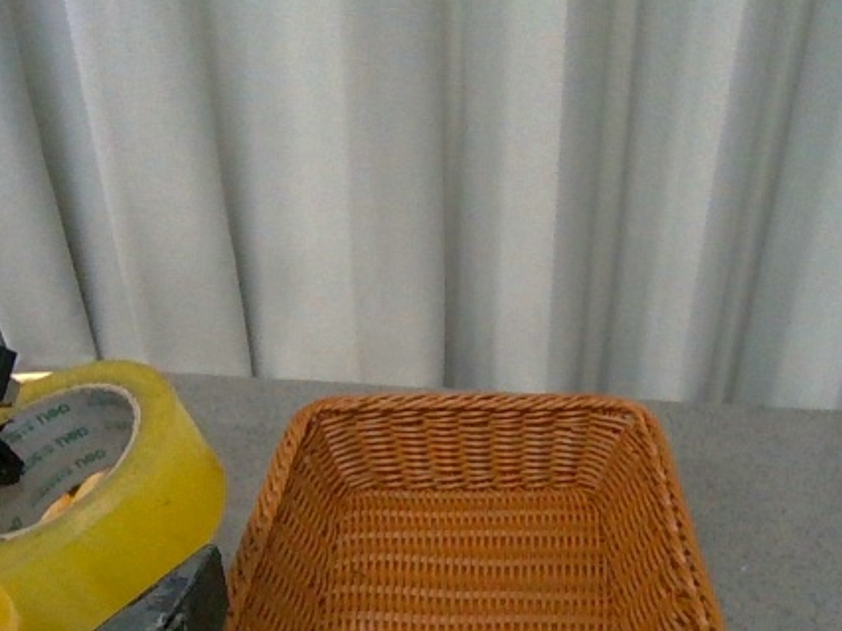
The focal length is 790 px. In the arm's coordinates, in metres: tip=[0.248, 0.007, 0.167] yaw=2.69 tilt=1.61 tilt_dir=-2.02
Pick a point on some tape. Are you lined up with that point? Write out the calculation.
Tape: pixel (44, 576)
Going straight down, the gripper lands: below the picture
Error right in the picture ≈ -0.165 m
Error up in the picture ≈ 0.138 m
Picture right, in the arm's axes = (cos(yaw), sin(yaw)) = (cos(2.69), sin(2.69)) = (-0.900, 0.436)
Picture up, in the arm's axes = (-sin(yaw), cos(yaw)) = (-0.436, -0.900)
Move = error right × picture right + error up × picture up = -0.165 × (-0.900, 0.436) + 0.138 × (-0.436, -0.900) = (0.088, -0.196) m
Goal = tip + move = (0.248, 0.007) + (0.088, -0.196) = (0.336, -0.189) m
Length of the move = √(0.088² + (-0.196)²) = 0.215 m
Lined up (within 0.02 m)? 0.215 ≥ 0.02, so no
